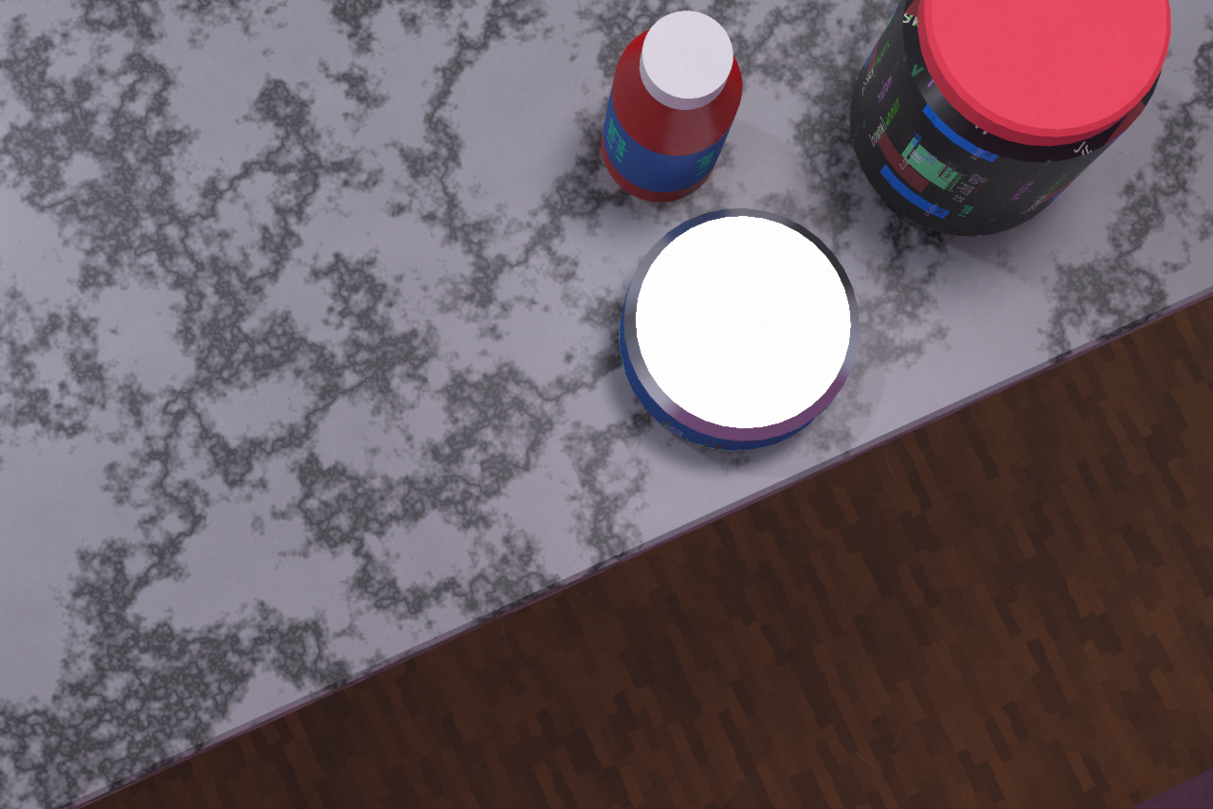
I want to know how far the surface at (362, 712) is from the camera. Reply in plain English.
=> It's 158.0 cm away.
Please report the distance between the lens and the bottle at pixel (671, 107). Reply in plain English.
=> That's 75.9 cm.
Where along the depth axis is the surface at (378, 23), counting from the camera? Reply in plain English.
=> Approximately 85.8 cm.
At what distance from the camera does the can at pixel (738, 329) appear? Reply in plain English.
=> About 81.2 cm from the camera.
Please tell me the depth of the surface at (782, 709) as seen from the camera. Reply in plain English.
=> 159.8 cm or so.
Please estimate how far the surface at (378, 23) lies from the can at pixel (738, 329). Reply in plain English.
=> Roughly 18.3 cm in a straight line.
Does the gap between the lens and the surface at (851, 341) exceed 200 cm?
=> no
